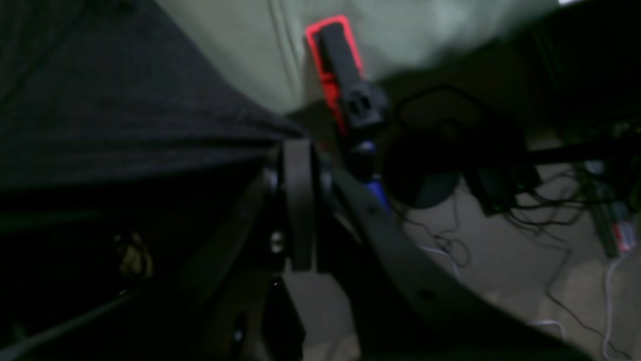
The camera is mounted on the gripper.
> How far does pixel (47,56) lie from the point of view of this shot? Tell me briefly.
The camera's distance to pixel (47,56) comes out to 20.9 centimeters.
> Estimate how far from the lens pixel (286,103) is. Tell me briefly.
The distance from the camera to pixel (286,103) is 21.3 centimeters.
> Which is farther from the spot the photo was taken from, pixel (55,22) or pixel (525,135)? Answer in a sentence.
Of pixel (55,22) and pixel (525,135), the one farther from the camera is pixel (525,135).
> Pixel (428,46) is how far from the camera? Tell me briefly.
The z-distance from the camera to pixel (428,46) is 20.8 centimeters.
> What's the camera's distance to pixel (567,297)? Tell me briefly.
From the lens, pixel (567,297) is about 89.2 centimeters away.
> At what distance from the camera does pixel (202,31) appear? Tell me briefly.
Pixel (202,31) has a depth from the camera of 21.7 centimeters.
